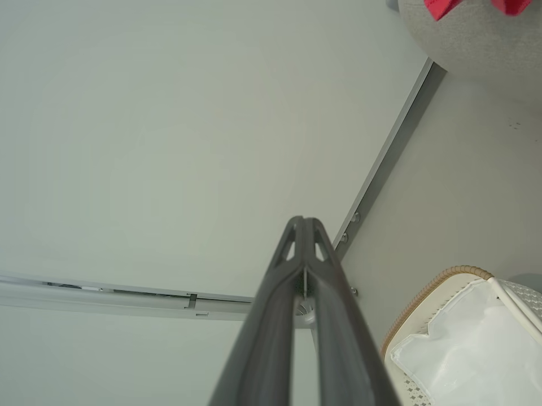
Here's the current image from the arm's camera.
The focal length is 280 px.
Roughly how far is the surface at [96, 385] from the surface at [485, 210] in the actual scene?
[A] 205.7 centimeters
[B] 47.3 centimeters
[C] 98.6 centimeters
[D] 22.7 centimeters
[C] 98.6 centimeters
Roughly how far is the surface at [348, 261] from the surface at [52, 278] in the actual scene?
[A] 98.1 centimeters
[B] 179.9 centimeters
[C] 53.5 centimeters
[A] 98.1 centimeters
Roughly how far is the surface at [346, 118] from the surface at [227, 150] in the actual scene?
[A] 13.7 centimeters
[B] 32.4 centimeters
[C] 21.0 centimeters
[B] 32.4 centimeters
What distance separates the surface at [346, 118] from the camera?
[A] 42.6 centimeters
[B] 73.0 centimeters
[B] 73.0 centimeters
